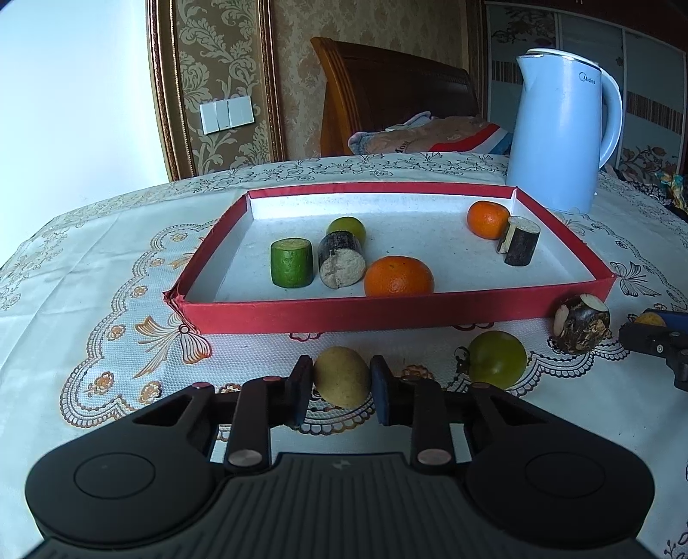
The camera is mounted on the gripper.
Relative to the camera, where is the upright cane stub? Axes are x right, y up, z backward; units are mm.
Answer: (150, 38, -237)
